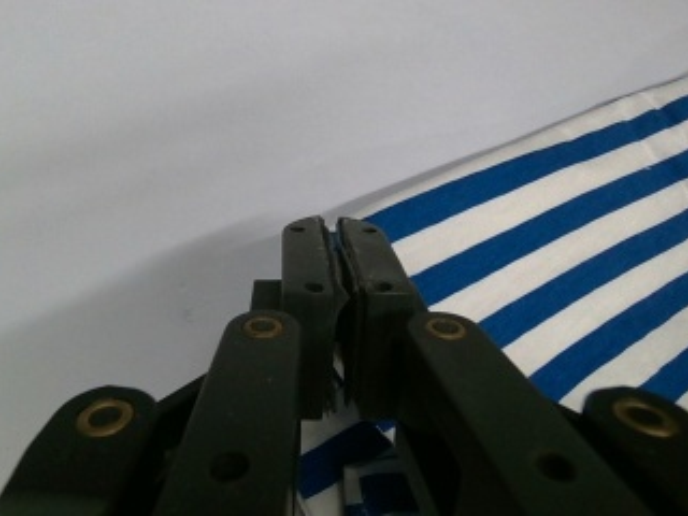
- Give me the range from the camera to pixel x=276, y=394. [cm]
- 6.0 cm
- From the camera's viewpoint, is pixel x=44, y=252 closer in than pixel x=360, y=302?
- nope
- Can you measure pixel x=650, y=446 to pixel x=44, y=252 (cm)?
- 11.9 cm
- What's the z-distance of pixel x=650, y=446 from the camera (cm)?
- 5.9 cm
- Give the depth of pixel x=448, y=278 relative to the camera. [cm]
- 14.2 cm
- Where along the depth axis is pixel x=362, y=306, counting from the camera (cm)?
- 8.4 cm
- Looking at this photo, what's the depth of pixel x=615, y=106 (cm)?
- 18.6 cm
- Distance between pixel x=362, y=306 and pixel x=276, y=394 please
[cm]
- 2.8 cm
